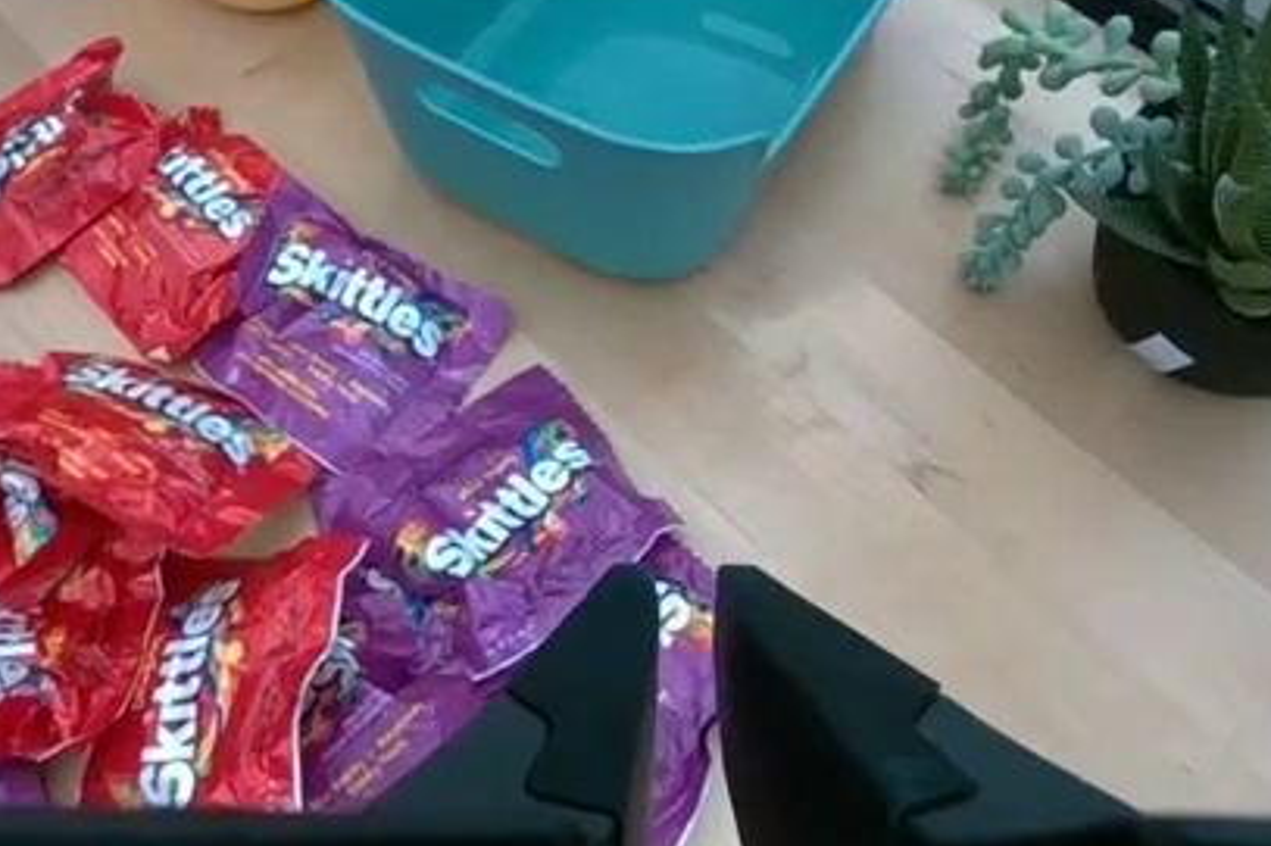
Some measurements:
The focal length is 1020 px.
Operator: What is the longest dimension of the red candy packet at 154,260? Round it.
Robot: 7 centimeters
